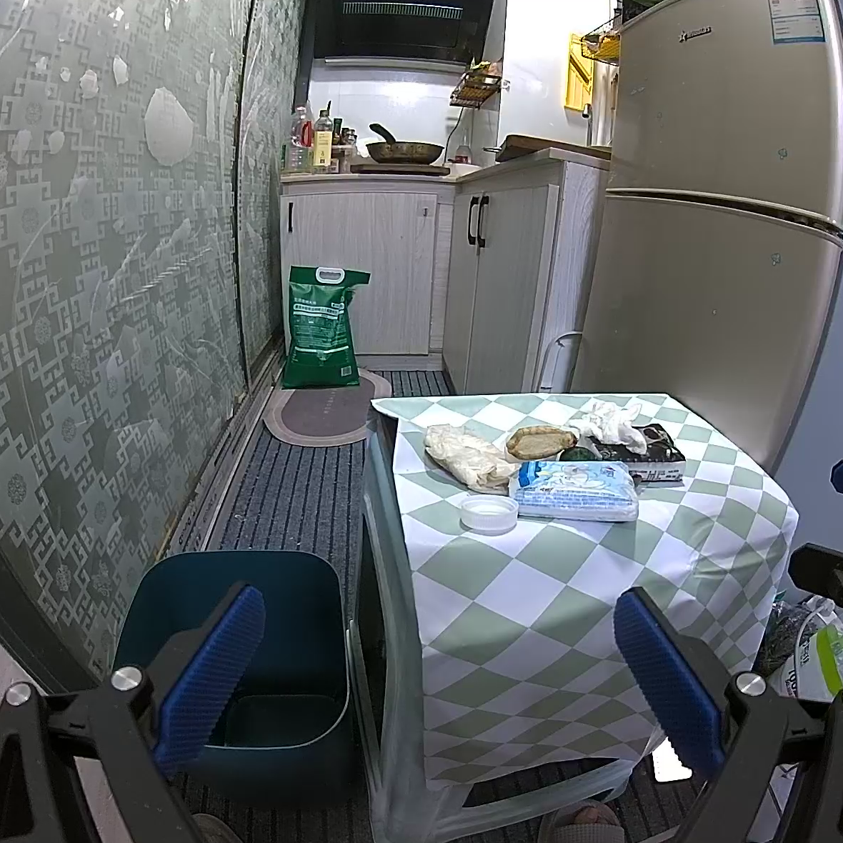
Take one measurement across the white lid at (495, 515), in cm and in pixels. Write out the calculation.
Actual size ≈ 3.2 cm
Opposite edges: (459, 514), (517, 517)
Size in pixels = sqrt((517 - 459)^2 + (517 - 514)^2) = 58 px
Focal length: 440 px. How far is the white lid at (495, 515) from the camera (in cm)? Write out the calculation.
Depth = focal length * actual size / size in pixels = 440 * 3.2 / 58 = 24.3 cm
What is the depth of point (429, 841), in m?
0.336
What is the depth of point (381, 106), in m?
1.417
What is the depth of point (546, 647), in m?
0.205
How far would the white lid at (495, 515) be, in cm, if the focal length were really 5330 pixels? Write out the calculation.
Depth = focal length * actual size / size in pixels = 5330 * 3.2 / 58 = 294.1 cm
